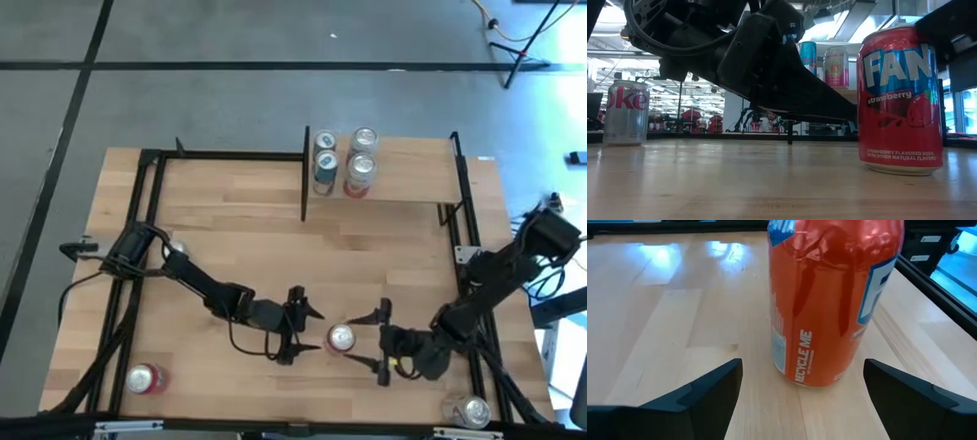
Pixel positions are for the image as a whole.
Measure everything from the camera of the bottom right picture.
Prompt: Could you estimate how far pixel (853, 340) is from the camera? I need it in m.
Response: 0.115 m

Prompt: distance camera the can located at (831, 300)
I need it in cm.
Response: 9.1 cm

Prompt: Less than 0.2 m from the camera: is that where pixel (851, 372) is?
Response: Yes

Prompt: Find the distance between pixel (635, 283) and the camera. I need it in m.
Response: 0.251 m

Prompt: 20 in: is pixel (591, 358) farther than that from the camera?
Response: No

